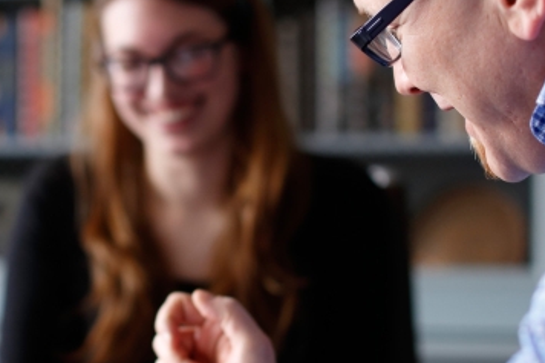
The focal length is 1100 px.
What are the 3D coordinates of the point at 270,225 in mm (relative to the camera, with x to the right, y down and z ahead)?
(-4, 72, 1787)

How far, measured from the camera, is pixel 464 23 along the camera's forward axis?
31.8 inches

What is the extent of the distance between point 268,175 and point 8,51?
89cm

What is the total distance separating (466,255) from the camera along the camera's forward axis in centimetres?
238

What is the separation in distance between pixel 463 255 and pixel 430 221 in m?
0.11

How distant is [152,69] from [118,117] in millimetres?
169

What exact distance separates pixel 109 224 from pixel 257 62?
14.9 inches

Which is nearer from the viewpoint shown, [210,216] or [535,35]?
[535,35]

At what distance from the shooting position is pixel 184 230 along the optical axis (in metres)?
1.85

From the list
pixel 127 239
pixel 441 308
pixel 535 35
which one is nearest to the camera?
pixel 535 35

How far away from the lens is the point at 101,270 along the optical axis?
176 cm

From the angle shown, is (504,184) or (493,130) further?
(504,184)

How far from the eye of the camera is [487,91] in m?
0.84

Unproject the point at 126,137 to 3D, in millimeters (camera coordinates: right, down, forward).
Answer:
(-257, -78, 1918)

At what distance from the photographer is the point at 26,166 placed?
256 centimetres

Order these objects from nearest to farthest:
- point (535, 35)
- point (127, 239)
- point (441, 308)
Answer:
point (535, 35)
point (127, 239)
point (441, 308)

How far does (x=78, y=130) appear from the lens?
1994 mm

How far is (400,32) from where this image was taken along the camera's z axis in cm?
86

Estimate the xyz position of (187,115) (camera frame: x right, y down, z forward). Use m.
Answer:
(-0.14, -0.11, 1.79)

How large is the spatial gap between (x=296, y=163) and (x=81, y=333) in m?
0.46

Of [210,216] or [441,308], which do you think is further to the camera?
[441,308]

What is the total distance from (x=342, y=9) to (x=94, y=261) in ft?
2.89

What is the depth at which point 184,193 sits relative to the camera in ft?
6.15
